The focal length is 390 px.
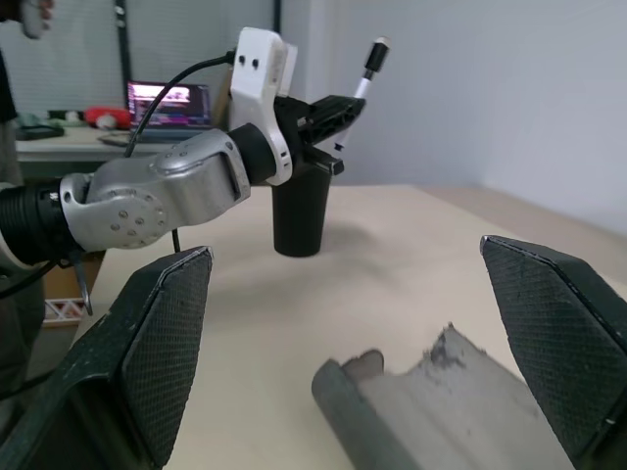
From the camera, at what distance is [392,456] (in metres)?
0.20

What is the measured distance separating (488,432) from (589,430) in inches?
8.42

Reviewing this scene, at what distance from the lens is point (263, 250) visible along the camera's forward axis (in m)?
0.49

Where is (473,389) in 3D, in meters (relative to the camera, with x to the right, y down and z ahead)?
(0.120, 0.112, 0.275)

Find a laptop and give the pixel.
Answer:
[168, 103]

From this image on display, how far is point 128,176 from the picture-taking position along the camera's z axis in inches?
10.68

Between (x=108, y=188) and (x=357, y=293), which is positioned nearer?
(x=108, y=188)

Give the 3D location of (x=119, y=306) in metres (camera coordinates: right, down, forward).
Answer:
(-0.033, 0.013, 0.067)

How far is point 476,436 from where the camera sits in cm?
24.1

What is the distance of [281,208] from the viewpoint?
1.510 ft

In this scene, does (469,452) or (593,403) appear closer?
(593,403)

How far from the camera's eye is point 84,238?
10.68 inches

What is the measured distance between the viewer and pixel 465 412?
25.7 centimetres

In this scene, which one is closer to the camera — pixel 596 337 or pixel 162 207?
pixel 596 337

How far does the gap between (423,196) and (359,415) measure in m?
0.63

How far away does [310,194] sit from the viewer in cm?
44.4

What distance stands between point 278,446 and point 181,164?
0.637ft
